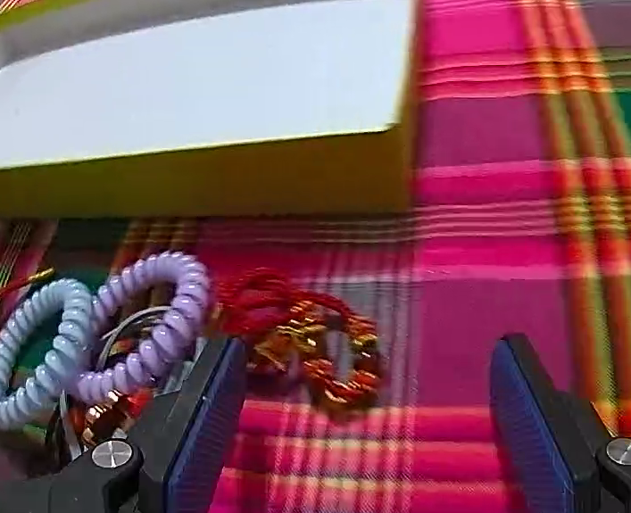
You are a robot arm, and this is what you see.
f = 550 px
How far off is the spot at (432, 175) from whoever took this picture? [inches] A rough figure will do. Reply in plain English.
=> The spot at (432, 175) lies at roughly 7 inches from the camera.
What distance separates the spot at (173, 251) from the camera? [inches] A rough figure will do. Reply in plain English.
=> Relative to the camera, the spot at (173, 251) sits at a depth of 7 inches.
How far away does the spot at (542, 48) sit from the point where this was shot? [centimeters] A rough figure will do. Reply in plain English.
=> The spot at (542, 48) has a depth from the camera of 19 centimeters.
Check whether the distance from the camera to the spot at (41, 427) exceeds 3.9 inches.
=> yes
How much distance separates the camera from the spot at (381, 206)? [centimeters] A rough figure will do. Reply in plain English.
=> The spot at (381, 206) sits 16 centimeters from the camera.
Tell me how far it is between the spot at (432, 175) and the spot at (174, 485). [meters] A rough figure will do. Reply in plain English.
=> In the real scene, the spot at (432, 175) and the spot at (174, 485) are separated by 0.12 meters, point to point.
